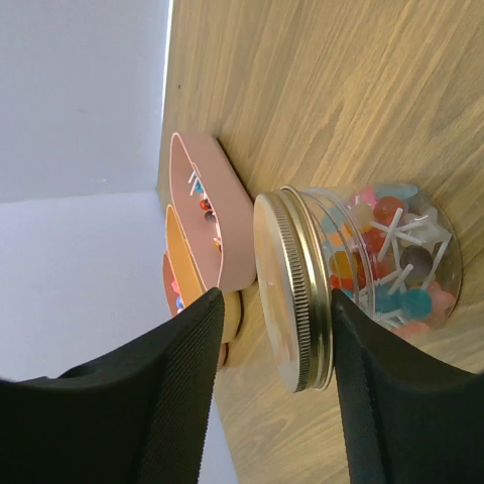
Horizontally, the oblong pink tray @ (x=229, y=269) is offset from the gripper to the left.
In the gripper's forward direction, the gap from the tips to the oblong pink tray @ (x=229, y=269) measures 5.0 inches.
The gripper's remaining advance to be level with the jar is 0.9 inches.
